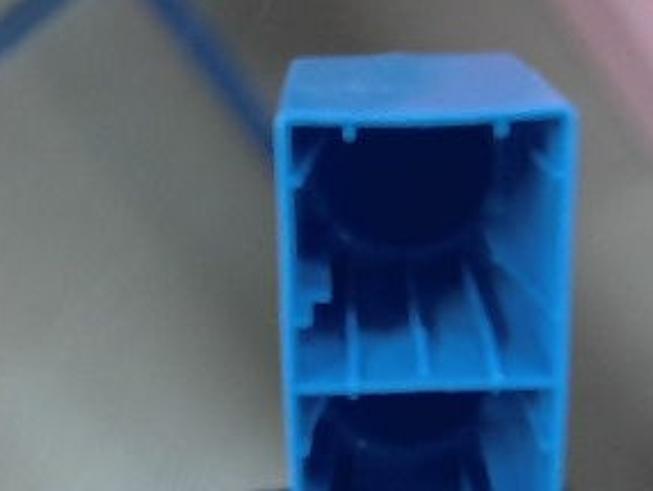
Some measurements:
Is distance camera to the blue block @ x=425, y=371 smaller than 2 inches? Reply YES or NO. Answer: NO
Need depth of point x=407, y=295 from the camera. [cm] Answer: Estimated at 14.6 centimetres.
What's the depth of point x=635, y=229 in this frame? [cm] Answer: 31.6 centimetres from the camera.
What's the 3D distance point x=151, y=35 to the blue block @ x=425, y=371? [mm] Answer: It's about 202 millimetres.
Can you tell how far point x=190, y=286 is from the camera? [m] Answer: Looks like 0.318 metres.
